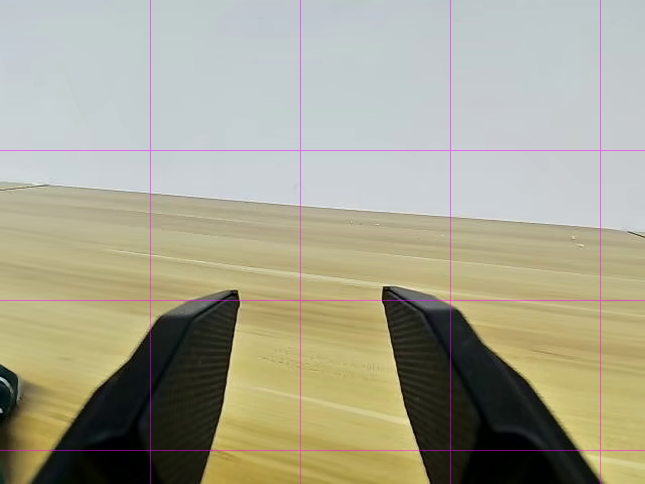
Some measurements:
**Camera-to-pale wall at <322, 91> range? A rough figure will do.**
I'd say 21 inches.

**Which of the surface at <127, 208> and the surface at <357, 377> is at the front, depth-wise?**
It's the surface at <357, 377>.

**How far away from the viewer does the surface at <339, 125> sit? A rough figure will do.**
Somewhere near 21 inches.

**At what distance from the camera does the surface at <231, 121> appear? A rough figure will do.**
I'd say 23 inches.

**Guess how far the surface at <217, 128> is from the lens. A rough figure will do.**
Around 24 inches.

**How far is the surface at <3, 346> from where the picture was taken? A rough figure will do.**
I'd estimate 9 inches.

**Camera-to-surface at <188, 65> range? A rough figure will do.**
It's 22 inches away.

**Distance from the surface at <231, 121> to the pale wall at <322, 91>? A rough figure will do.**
Roughly 7 inches in a straight line.

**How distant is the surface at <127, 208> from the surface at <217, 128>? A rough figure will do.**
Best guess: 9 inches.

